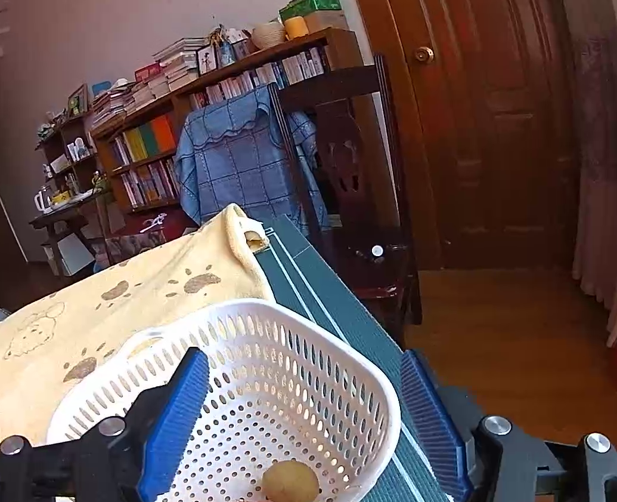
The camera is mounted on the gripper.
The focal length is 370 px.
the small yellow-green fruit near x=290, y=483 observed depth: 6.3 inches
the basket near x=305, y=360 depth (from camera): 8.0 inches
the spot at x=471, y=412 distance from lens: 3.0 inches
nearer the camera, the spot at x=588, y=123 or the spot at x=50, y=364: the spot at x=50, y=364
